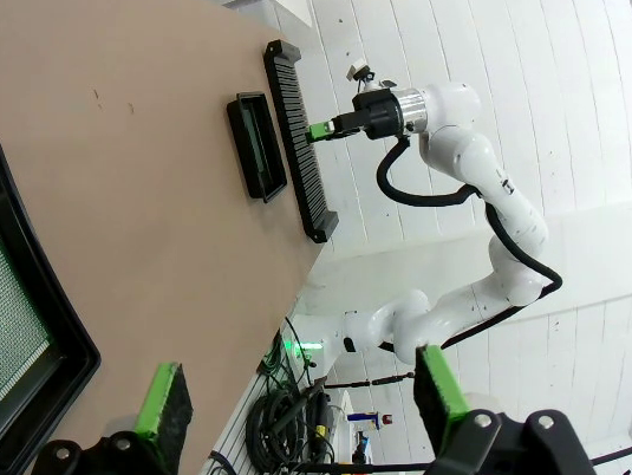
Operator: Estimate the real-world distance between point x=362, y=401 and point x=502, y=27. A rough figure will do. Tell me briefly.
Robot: Looks like 7 feet.
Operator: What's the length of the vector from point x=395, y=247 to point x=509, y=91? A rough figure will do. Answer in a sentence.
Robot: The distance is about 3 feet.
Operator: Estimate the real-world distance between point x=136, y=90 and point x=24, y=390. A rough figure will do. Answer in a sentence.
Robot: They're about 1 foot apart.
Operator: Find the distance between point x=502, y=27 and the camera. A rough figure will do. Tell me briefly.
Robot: Maybe 6 feet.
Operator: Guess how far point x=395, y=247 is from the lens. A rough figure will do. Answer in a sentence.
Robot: Point x=395, y=247 sits about 7 feet away.
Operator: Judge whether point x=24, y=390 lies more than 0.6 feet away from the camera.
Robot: yes
